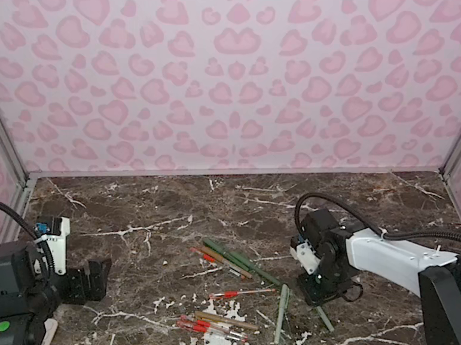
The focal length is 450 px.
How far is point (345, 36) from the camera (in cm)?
97.4
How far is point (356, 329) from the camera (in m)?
0.942
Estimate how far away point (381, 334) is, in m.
0.936
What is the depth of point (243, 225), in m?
1.117
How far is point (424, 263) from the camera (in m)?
0.573
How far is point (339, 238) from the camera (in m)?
0.734
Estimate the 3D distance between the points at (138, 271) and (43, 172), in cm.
45.2
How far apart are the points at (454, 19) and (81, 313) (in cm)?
101.0
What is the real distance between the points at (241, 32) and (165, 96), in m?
0.238
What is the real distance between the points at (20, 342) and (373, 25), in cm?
90.8
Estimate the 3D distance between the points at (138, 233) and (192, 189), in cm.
19.6
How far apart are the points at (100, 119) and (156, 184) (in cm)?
22.4
